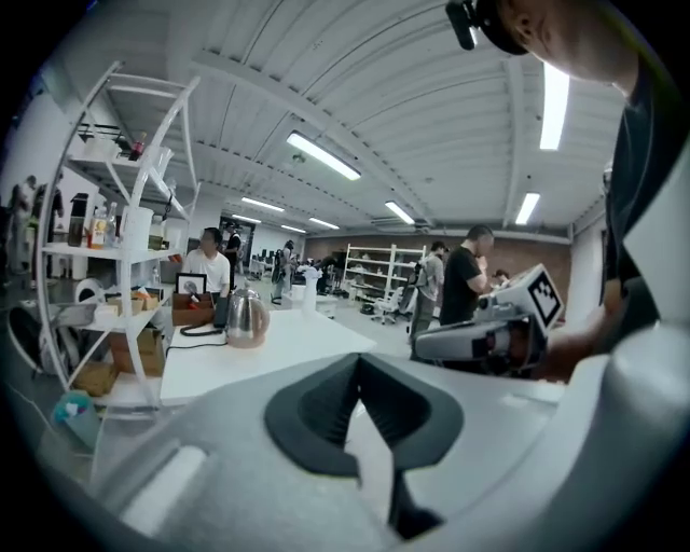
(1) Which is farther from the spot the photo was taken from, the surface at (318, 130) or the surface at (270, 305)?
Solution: The surface at (270, 305)
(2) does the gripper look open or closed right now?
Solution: partly open, with a gap between the jaws
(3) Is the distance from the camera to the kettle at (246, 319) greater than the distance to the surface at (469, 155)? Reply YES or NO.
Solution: NO
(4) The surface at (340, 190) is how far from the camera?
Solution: 11.9 feet
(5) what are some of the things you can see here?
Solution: a metal kettle, white table, shelves with bottles, people, ceiling lights, a bin
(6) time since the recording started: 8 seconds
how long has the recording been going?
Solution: 8 seconds
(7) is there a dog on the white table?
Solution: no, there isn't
